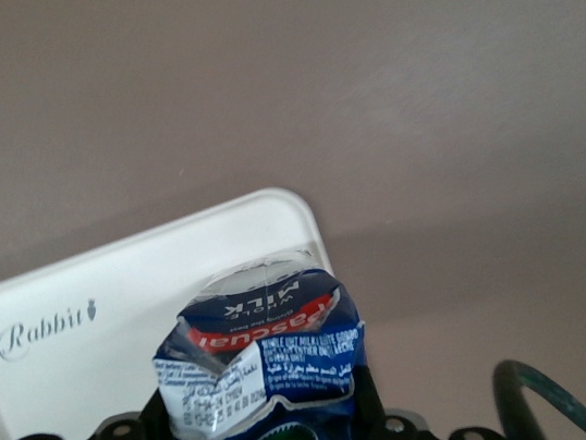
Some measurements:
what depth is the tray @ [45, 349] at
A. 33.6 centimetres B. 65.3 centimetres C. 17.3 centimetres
A.
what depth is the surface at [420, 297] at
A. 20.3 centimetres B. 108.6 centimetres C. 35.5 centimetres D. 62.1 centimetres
C.
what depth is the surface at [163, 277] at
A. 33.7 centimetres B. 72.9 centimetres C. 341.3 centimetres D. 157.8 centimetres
A.
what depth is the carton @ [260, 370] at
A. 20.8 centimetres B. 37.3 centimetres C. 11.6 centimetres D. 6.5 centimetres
C.
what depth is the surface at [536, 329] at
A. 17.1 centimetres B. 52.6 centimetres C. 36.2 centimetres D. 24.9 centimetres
C.
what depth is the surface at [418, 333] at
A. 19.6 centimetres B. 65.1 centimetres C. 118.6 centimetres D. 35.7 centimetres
D.
